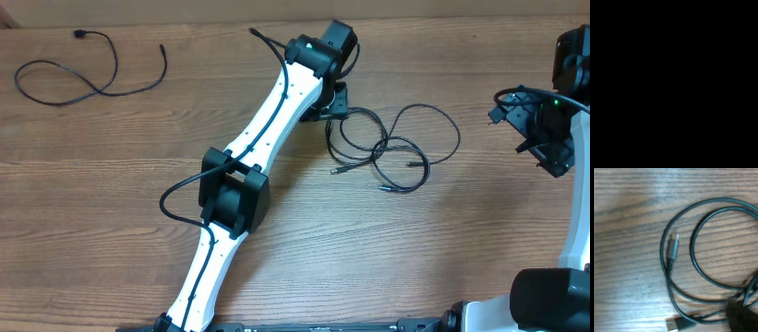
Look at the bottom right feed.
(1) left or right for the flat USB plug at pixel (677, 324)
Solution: right
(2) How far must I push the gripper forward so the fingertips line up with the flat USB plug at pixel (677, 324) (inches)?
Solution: 2.5 inches
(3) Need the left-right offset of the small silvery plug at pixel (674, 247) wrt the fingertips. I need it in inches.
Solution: 0.7 inches right
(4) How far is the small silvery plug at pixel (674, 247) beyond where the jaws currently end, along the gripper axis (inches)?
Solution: 3.1 inches
